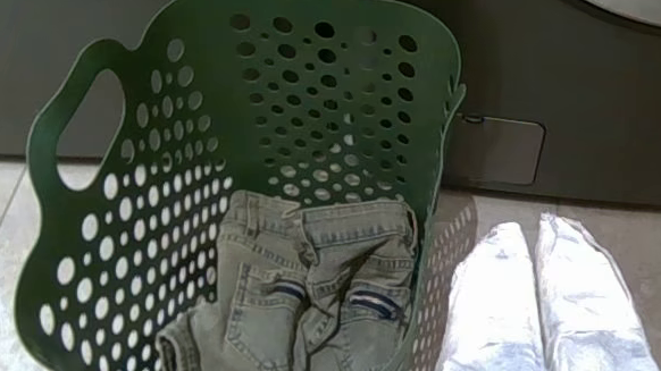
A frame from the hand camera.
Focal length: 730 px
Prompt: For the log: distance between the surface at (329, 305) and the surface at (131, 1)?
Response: 353 mm.

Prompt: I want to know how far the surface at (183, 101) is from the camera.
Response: 743 mm.

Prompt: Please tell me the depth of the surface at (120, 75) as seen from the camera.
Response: 653 mm.

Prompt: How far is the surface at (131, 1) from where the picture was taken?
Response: 764 mm.

